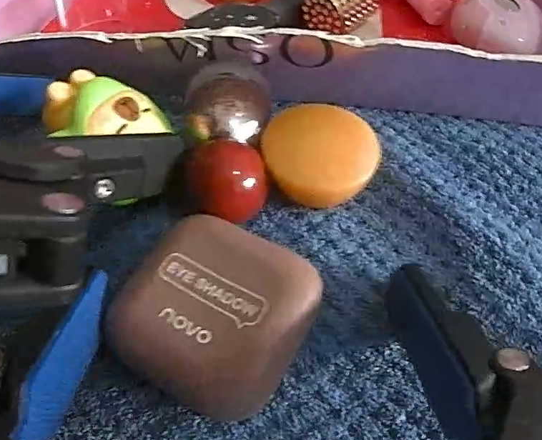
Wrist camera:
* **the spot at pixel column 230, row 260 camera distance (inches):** 4.3
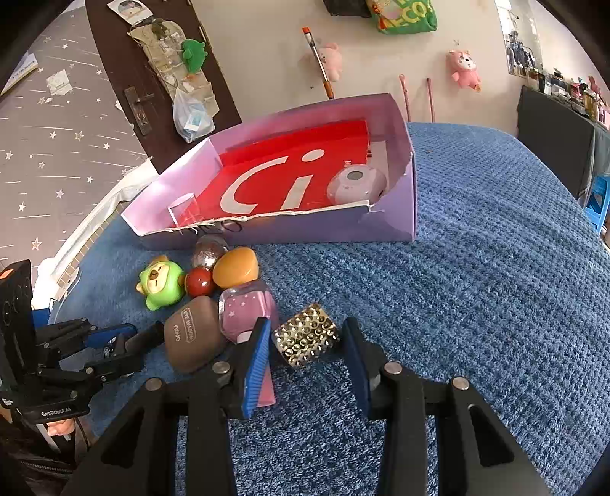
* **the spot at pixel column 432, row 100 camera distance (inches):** 35.1
